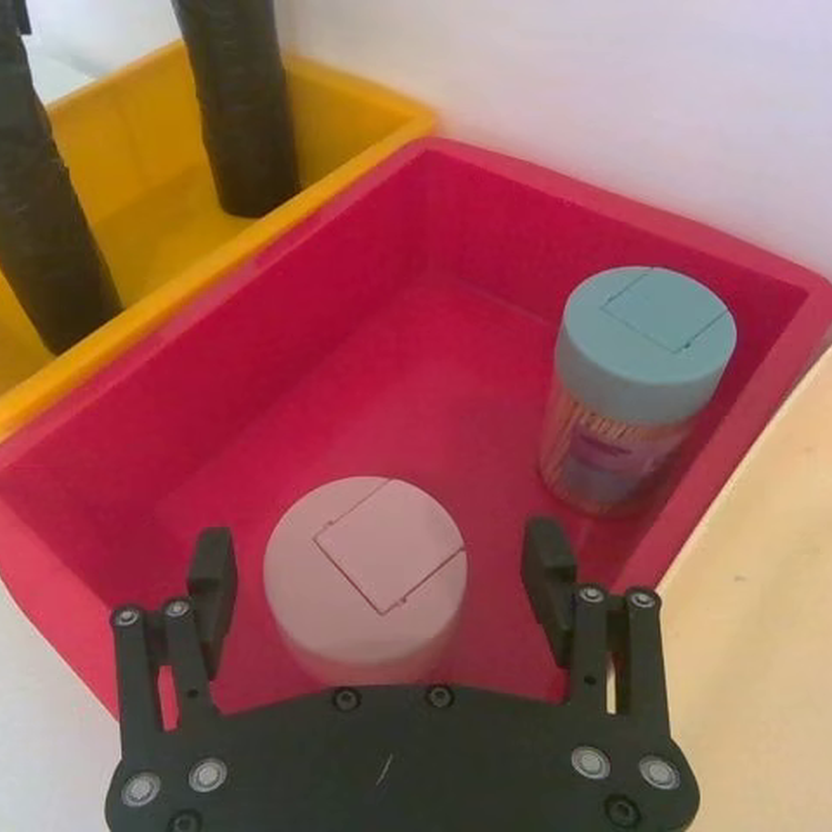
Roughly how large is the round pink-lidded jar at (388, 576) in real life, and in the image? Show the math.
Real size ≈ 4.9 cm
Edges: (264, 564), (465, 584)
Apparent size = √((465 − 264)² + (584 − 564)²) = 202 px
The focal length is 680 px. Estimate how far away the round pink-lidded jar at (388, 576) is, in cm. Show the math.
Distance from the camera = focal length × real size ÷ apparent size = 680 × 4.9 ÷ 202 = 16.5 cm
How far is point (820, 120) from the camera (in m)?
0.22
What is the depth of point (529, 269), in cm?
30.0
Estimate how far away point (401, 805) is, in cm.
9.7
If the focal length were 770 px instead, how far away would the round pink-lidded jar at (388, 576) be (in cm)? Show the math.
Distance from the camera = focal length × real size ÷ apparent size = 770 × 4.9 ÷ 202 = 18.7 cm
